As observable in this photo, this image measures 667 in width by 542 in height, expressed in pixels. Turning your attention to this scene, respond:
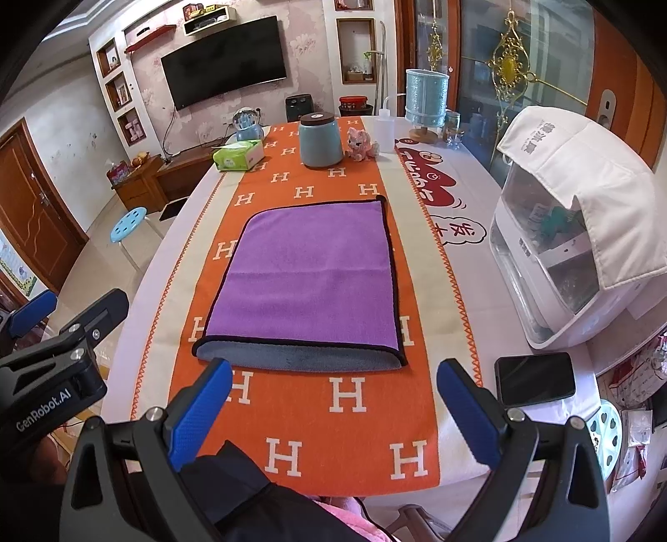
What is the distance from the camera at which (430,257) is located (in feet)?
1.36

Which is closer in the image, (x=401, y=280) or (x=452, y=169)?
(x=401, y=280)

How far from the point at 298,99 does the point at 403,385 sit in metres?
2.14

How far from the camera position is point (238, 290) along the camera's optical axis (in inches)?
15.85

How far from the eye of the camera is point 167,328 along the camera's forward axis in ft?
1.22

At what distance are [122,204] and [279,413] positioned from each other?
3.63m

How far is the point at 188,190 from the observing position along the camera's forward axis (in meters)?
2.05

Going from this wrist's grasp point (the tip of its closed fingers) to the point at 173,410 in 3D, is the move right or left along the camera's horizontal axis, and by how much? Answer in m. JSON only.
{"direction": "left", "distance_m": 0.058}

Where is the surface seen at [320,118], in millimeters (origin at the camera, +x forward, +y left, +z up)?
(534, 35, 418)

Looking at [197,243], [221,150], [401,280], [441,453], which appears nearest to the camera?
[441,453]

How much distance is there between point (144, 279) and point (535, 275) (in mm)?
713

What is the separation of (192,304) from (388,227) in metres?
0.38

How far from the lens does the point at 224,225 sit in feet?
1.71

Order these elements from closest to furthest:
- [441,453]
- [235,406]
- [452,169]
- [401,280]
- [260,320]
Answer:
1. [441,453]
2. [235,406]
3. [260,320]
4. [401,280]
5. [452,169]

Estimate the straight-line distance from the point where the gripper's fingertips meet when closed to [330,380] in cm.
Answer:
19.8

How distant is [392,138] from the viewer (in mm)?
633

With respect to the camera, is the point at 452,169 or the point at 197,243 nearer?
the point at 197,243

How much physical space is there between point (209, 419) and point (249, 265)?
1.226 feet

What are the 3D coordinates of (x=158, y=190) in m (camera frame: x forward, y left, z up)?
(1.940, 1.739, 0.948)

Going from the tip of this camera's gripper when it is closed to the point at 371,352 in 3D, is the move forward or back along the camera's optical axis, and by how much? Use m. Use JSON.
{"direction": "forward", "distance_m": 0.176}

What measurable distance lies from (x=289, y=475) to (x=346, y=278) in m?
0.29

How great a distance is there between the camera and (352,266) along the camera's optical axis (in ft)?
1.35

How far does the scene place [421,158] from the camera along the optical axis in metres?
0.64

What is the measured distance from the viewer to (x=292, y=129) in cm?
86.3

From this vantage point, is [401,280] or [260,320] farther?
[401,280]

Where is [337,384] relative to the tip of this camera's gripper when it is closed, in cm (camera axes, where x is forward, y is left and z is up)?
(17.6, -0.2, -8.7)

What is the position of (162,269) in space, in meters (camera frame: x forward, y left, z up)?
(0.462, 0.374, 0.036)
